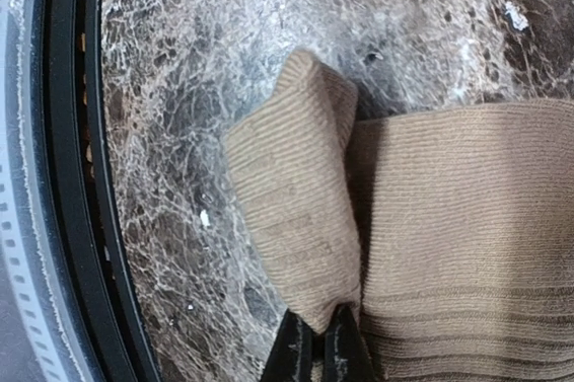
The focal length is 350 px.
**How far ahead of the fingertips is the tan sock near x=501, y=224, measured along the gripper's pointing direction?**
5mm.

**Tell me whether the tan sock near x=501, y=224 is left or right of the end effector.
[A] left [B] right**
[B]

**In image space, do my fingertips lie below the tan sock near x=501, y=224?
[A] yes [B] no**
[A]

